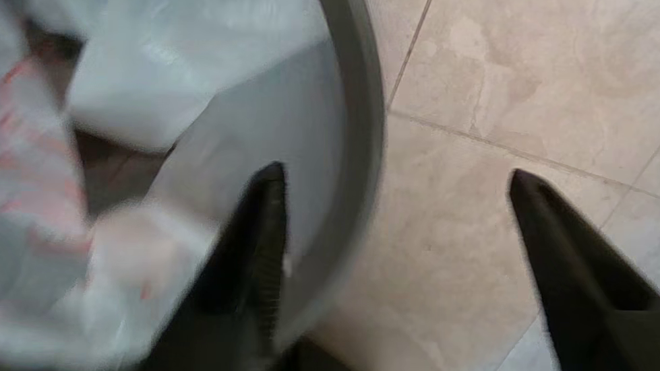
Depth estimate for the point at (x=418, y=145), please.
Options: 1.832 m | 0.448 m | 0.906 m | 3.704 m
0.448 m

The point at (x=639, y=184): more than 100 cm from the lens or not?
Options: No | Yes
No

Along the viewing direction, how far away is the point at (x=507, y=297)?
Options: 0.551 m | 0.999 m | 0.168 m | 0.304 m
0.551 m

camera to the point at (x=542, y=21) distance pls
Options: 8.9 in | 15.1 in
15.1 in

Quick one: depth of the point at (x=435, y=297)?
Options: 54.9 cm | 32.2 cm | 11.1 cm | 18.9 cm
54.9 cm

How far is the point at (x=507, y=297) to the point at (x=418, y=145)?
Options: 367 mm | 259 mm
259 mm

